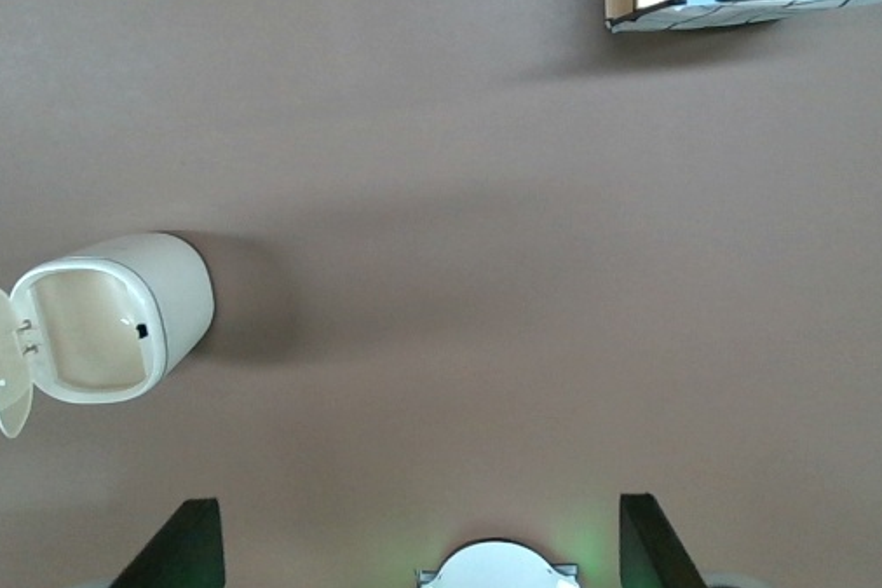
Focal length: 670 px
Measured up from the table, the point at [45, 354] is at 13.5 centimeters.
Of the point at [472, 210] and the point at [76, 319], the point at [472, 210] is lower.
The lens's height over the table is 65.0 centimeters.
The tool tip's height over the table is 51.6 centimeters.
